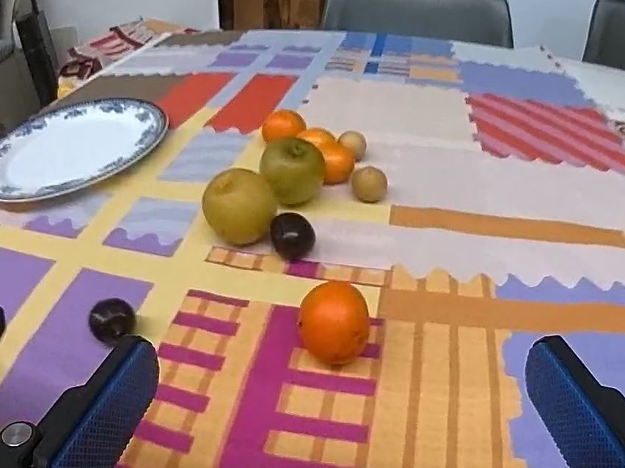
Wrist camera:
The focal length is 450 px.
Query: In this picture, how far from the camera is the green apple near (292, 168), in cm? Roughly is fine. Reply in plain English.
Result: It's 31 centimeters away.
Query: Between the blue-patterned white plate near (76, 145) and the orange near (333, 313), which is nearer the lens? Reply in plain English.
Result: That's the orange.
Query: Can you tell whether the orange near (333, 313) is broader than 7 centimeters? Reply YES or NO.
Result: NO
